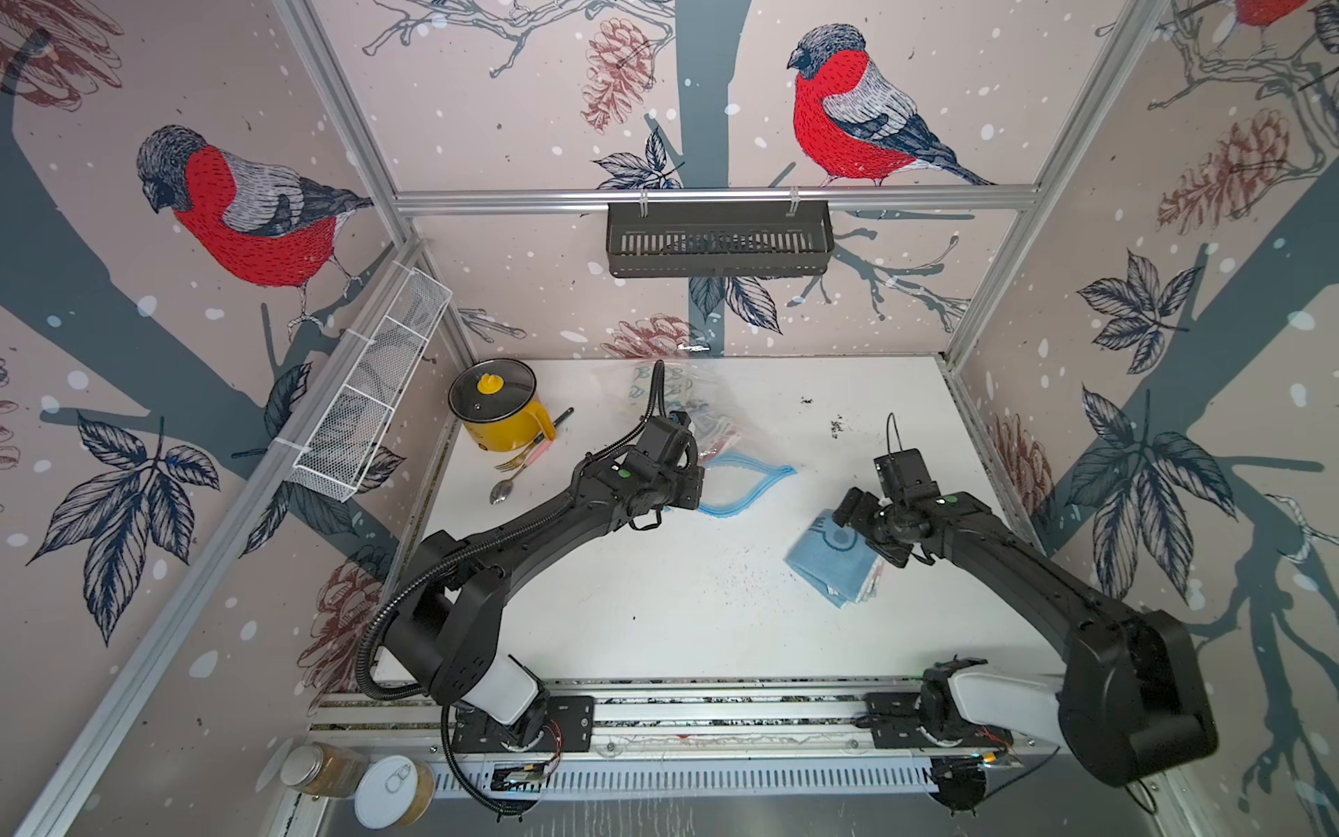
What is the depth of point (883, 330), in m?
1.219
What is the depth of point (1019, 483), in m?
1.034
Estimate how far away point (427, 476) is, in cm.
108.6
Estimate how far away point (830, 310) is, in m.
1.178
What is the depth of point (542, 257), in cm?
107.0
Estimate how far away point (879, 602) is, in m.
0.874
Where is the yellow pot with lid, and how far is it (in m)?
(498, 406), 0.983 m
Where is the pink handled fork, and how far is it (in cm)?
(507, 479), 101.7 cm
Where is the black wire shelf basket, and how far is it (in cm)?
(648, 239), 95.6 cm
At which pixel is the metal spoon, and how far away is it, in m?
(501, 490), 1.009 m
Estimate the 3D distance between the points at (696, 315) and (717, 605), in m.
0.638
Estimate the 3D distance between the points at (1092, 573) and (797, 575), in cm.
47.7
